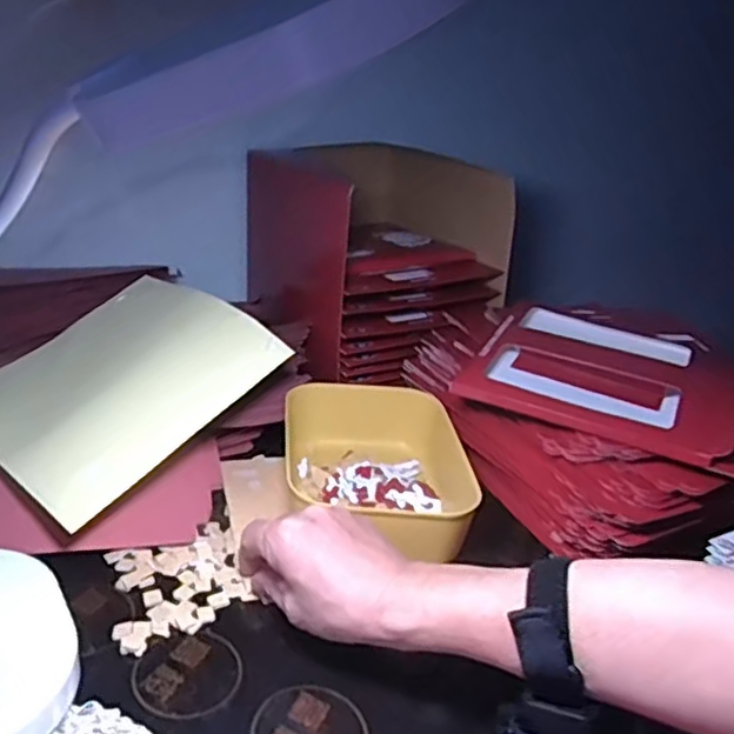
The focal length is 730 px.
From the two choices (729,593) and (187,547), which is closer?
(729,593)

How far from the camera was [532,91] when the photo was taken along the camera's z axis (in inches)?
25.29

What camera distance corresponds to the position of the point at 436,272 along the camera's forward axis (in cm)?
80.5

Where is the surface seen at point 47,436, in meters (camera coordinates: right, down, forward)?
(-0.249, 0.054, 0.556)

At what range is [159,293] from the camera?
2.186ft

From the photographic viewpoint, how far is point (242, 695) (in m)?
0.427

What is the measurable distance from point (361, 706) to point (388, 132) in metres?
0.611

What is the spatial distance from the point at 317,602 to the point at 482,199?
1.581ft

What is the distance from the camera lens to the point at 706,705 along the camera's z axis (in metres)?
0.328

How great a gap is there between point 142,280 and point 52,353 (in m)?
0.120

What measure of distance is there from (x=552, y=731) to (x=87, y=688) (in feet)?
0.821

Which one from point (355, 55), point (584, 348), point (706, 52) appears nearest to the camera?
point (706, 52)

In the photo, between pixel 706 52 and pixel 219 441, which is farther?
pixel 219 441

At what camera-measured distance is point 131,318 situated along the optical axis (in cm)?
64.7

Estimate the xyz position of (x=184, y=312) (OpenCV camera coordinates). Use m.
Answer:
(-0.165, -0.049, 0.641)

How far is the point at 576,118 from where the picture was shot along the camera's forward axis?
0.619m

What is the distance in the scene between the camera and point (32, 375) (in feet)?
1.959

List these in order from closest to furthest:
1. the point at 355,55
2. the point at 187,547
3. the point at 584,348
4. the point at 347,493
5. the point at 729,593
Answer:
the point at 729,593 < the point at 187,547 < the point at 347,493 < the point at 584,348 < the point at 355,55

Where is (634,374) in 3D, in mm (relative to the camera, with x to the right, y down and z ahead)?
(228, 5, 639)

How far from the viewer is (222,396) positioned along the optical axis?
584mm

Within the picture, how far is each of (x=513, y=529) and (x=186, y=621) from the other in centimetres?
26.2

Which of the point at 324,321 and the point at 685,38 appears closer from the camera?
the point at 685,38

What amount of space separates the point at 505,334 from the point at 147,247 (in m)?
0.479
